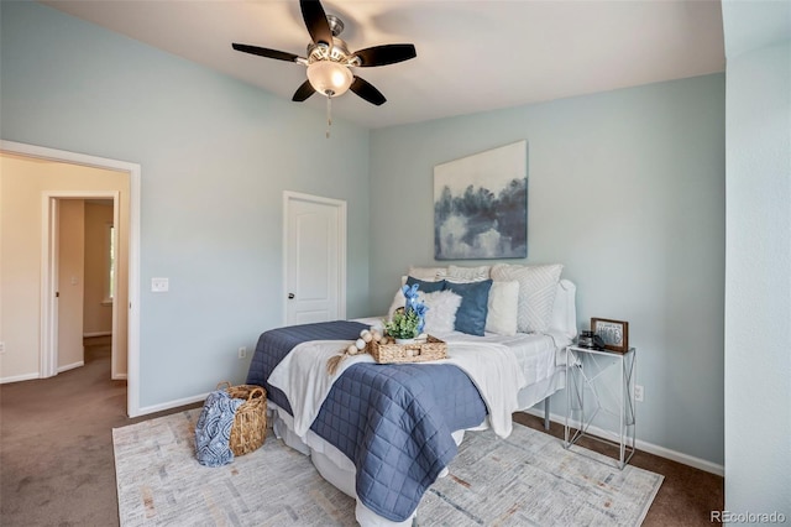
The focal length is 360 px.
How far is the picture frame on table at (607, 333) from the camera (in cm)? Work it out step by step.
Edge pixels: (590, 329), (629, 329)
Actual size ≈ 26.4 cm
Size in pixels = 629 - 590 = 39 px
Distance from the camera = focal length * actual size / size in pixels = 360 * 26.4 / 39 = 243.7 cm
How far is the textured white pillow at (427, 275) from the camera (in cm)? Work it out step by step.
Edge pixels: (408, 274), (447, 274)
Actual size ≈ 38.1 cm
Size in pixels = 447 - 408 = 39 px
Distance from the camera = focal length * actual size / size in pixels = 360 * 38.1 / 39 = 351.7 cm
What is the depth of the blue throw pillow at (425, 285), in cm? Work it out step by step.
Edge pixels: (405, 283), (444, 287)
Actual size ≈ 32.6 cm
Size in pixels = sqrt((444 - 405)^2 + (287 - 283)^2) = 39 px
Distance from the camera = focal length * actual size / size in pixels = 360 * 32.6 / 39 = 300.9 cm
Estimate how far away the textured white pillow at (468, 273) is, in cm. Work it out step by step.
Edge pixels: (447, 273), (490, 274)
Actual size ≈ 39.2 cm
Size in pixels = sqrt((490 - 447)^2 + (274 - 273)^2) = 43 px
Distance from the camera = focal length * actual size / size in pixels = 360 * 39.2 / 43 = 328.2 cm
